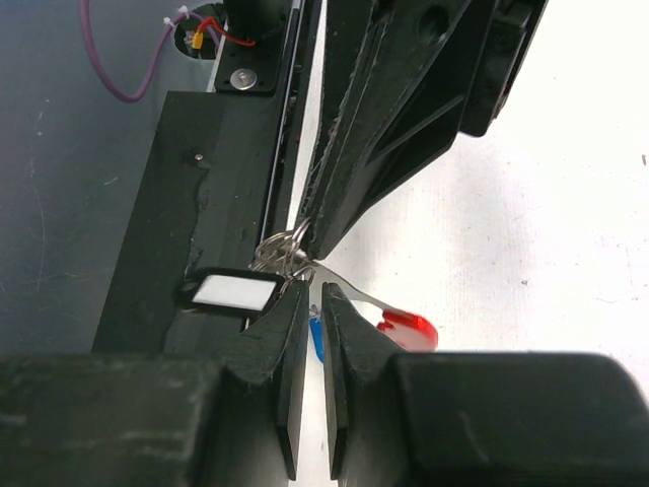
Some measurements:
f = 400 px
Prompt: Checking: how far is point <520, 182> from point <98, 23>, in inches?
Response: 21.2

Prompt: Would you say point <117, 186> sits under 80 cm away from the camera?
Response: yep

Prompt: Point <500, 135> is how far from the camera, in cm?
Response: 41.1

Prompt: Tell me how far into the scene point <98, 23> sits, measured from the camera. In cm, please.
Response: 50.2

